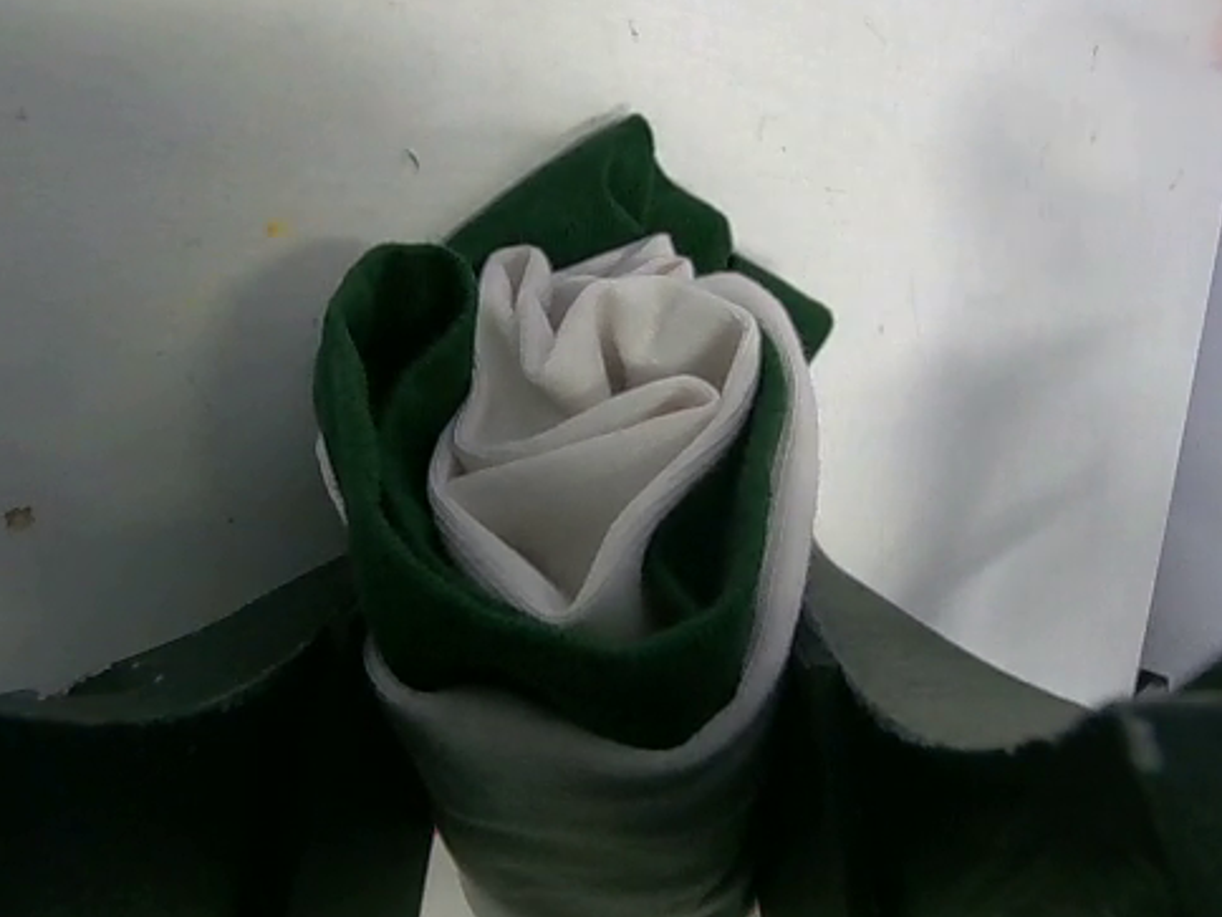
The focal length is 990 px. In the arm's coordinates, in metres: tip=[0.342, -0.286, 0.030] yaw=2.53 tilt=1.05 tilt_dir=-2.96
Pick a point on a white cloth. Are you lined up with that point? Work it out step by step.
White cloth: pixel (599, 852)
Where the gripper would land if lowered vertically: (514, 478)
Offset right in the image ≈ -0.041 m (measured in the arm's xy plane; from this camera angle, the point appears right of the landing spot)
Offset up in the image ≈ -0.018 m
Image right, in the arm's axes = (cos(yaw), sin(yaw)) = (cos(2.53), sin(2.53)) = (-0.819, 0.574)
Image up, in the arm's axes = (-sin(yaw), cos(yaw)) = (-0.574, -0.819)
Move = offset right × image right + offset up × image up = -0.041 × (-0.819, 0.574) + (-0.018) × (-0.574, -0.819) = (0.044, -0.009) m
New position = tip + move = (0.342, -0.286) + (0.044, -0.009) = (0.386, -0.295) m
Length of the move = √(0.044² + (-0.009)²) = 0.045 m
Lined up (within 0.02 m)? 0.045 ≥ 0.02, so no
